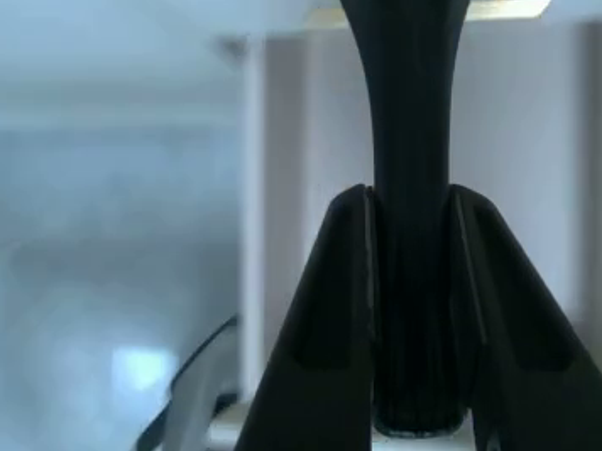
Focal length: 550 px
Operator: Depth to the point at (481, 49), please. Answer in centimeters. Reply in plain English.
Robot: The z-distance from the camera to the point at (481, 49) is 54.6 centimeters.
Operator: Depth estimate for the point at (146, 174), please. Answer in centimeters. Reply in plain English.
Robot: Along the camera's viewing axis, the point at (146, 174) is 108.9 centimeters out.
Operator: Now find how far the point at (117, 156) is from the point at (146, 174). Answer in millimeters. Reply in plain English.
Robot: Measured point to point, the point at (146, 174) and the point at (117, 156) are 69 millimeters apart.
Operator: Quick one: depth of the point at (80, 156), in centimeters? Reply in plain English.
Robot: Seen from the camera, the point at (80, 156) lies at a depth of 112.7 centimeters.
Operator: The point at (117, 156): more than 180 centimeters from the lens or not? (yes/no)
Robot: No.
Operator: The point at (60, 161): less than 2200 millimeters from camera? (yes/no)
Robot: Yes.
